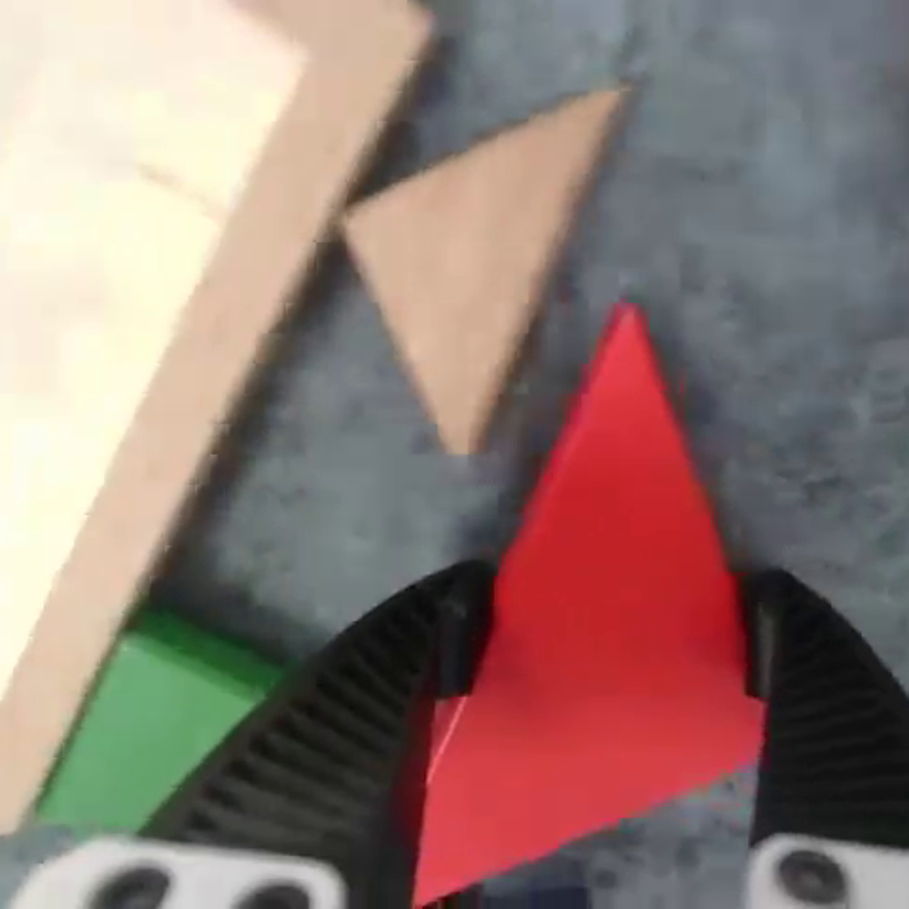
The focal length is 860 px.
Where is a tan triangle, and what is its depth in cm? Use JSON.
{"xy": [466, 264], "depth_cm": 9.8}
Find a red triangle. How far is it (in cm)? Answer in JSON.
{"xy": [618, 474], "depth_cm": 10.6}
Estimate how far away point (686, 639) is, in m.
0.115
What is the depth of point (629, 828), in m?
0.135
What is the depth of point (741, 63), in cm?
9.9
